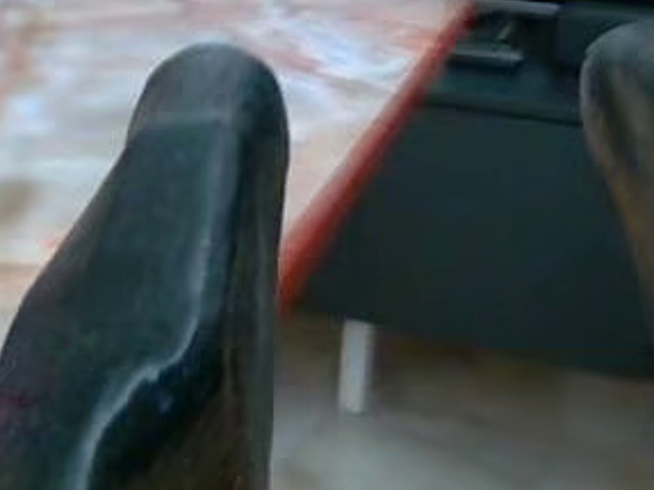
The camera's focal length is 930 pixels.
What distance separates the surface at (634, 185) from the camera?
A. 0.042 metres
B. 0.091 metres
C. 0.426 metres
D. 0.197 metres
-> B. 0.091 metres
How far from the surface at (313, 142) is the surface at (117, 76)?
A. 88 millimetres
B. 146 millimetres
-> B. 146 millimetres
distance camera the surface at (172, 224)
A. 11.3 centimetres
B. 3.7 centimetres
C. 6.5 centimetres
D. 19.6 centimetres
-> C. 6.5 centimetres
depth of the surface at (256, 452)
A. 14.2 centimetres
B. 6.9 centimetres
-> B. 6.9 centimetres
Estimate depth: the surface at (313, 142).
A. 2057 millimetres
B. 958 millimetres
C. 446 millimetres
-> C. 446 millimetres
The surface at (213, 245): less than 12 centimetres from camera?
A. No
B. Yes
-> B. Yes
